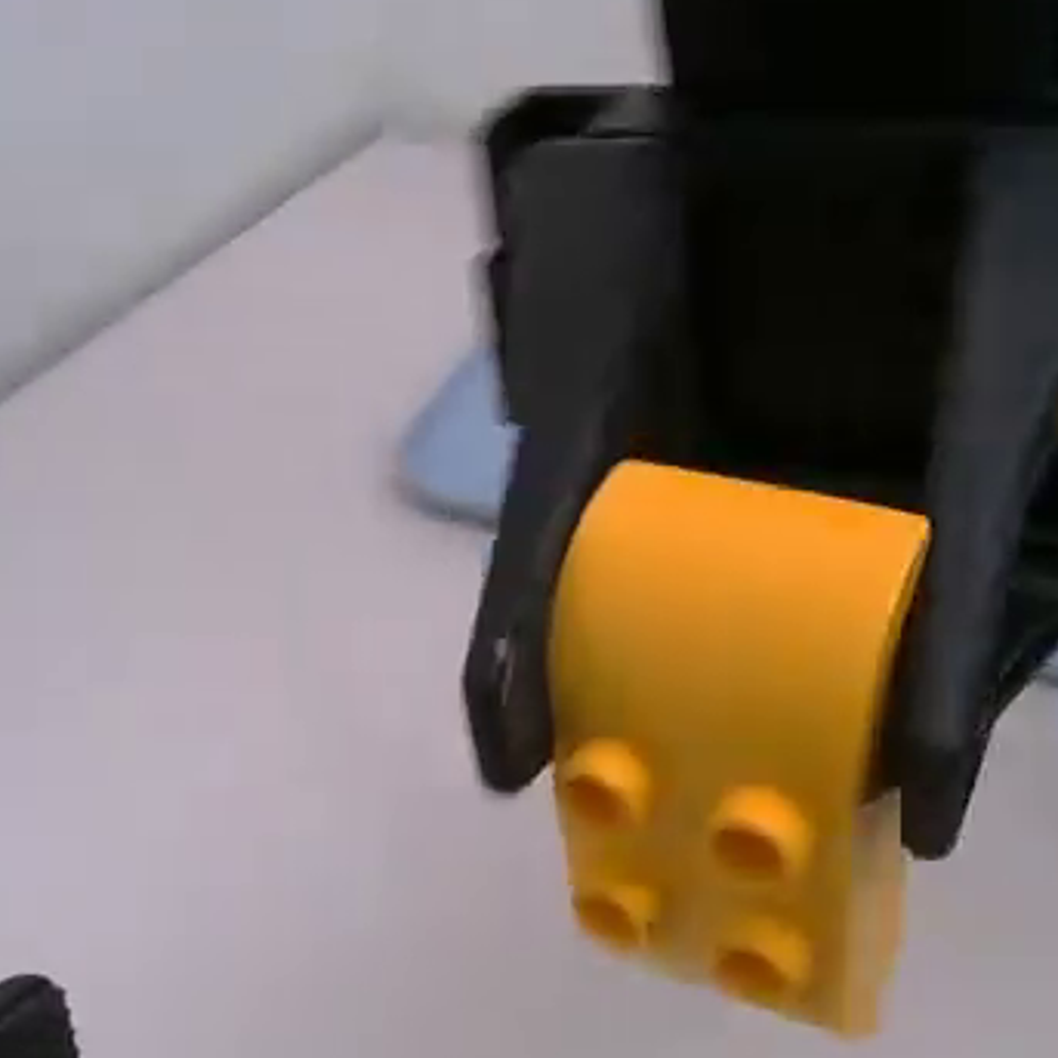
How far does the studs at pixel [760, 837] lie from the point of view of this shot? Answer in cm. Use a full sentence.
The range from the camera to the studs at pixel [760, 837] is 10.3 cm.

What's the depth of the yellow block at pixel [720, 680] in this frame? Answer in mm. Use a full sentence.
The range from the camera to the yellow block at pixel [720, 680] is 103 mm.

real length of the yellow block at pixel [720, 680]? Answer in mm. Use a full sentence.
The length of the yellow block at pixel [720, 680] is about 48 mm.

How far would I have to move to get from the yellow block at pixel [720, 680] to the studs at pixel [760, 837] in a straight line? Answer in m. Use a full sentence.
The estimated distance from the studs at pixel [760, 837] to the yellow block at pixel [720, 680] is 0.014 m.

